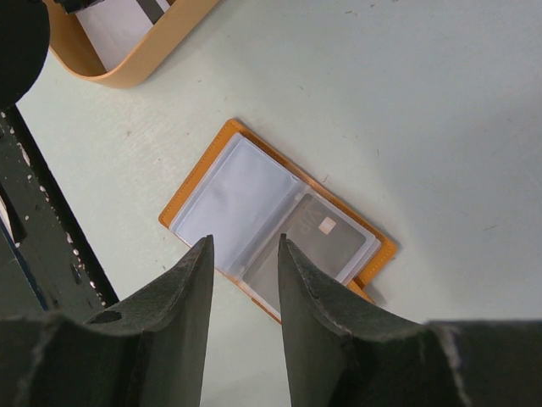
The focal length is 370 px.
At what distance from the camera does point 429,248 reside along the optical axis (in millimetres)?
265

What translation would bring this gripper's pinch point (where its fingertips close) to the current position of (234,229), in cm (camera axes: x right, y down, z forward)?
(-1.8, 0.3, 13.1)

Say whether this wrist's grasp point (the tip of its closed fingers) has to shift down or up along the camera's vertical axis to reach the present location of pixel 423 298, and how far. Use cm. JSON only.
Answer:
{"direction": "down", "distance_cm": 5.1}

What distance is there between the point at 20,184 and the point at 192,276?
1.034 feet

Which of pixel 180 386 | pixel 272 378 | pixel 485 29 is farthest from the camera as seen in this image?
pixel 272 378

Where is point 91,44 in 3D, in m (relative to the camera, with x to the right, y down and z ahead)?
(-0.155, -0.136, 0.302)

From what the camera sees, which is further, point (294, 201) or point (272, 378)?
point (272, 378)

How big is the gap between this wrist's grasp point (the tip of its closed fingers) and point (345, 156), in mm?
148

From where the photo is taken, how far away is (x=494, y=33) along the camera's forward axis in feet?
0.811

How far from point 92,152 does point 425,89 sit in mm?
271

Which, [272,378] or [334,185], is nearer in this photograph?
[334,185]

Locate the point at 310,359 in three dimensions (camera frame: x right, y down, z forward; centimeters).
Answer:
(0.8, 3.1, 7.3)

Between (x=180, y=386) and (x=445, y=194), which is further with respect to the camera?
(x=445, y=194)

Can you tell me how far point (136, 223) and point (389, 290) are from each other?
0.693 ft

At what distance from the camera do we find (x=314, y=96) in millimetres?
272

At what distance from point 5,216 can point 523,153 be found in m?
0.431

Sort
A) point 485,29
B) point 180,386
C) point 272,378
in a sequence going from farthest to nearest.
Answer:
point 272,378 > point 485,29 > point 180,386

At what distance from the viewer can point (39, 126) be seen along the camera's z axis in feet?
1.053

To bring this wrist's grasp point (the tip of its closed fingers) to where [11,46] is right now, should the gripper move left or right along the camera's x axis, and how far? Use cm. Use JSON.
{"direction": "left", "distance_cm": 6.0}

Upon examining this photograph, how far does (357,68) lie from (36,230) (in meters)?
0.312

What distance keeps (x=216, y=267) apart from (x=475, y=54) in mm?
237

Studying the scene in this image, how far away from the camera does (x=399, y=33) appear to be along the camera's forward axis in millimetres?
258

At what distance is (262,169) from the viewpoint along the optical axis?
273 mm

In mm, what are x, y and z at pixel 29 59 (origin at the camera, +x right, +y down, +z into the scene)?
(-70, -41, 100)

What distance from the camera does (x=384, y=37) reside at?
0.854 ft

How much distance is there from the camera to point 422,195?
263mm

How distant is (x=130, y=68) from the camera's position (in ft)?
0.863
